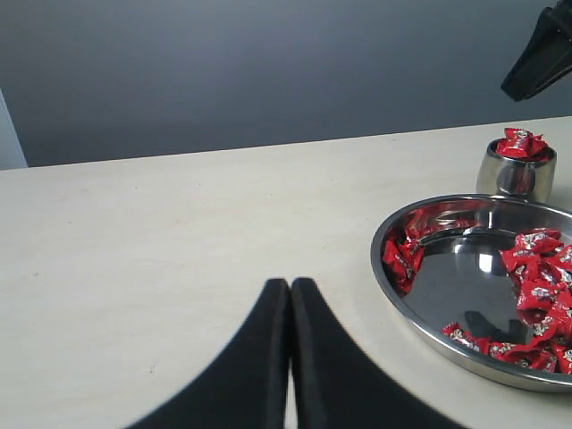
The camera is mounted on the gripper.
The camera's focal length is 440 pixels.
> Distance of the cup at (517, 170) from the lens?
About 49.1 cm.
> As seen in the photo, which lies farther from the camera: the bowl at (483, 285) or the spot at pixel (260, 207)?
The spot at pixel (260, 207).
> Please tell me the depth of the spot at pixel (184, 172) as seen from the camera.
About 64.3 cm.
